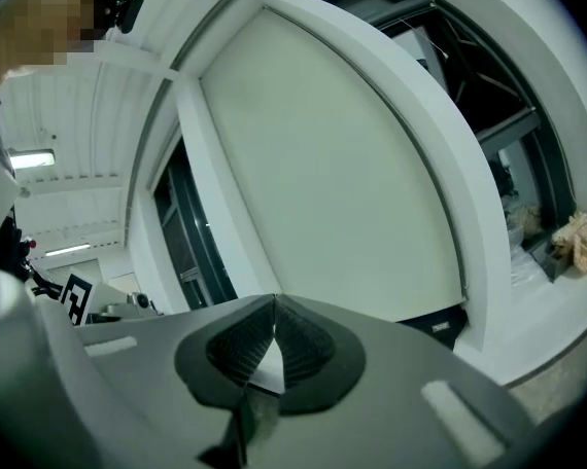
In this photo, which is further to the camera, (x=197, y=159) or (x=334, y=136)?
(x=197, y=159)

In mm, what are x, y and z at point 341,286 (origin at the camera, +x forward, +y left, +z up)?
(603, -192, -209)

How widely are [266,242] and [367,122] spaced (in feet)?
2.07

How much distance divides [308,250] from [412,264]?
387mm

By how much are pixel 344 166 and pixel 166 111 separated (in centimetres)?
154.4

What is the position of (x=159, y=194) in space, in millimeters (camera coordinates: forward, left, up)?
(1572, 1759, 495)

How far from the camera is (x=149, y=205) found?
59.06 inches

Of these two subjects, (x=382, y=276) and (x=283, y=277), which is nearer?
(x=382, y=276)

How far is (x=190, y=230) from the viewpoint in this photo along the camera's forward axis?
123.2cm

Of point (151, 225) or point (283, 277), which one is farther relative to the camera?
point (151, 225)

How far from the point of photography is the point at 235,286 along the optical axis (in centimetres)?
69.6

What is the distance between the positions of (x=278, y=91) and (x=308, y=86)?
14.4 cm

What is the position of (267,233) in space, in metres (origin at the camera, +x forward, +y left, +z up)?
(0.702, 0.120, 0.002)

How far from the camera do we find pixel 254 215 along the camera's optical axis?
0.71 m

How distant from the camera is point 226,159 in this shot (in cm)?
70.8

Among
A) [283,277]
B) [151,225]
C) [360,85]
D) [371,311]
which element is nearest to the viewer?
[360,85]

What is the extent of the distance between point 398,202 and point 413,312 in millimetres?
416

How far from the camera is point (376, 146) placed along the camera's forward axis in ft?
1.45

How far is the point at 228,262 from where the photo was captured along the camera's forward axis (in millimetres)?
687

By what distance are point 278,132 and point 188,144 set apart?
560 mm

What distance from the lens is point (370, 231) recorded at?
0.52 metres

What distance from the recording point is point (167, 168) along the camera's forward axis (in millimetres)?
1240

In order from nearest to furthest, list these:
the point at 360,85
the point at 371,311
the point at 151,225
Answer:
the point at 360,85, the point at 371,311, the point at 151,225
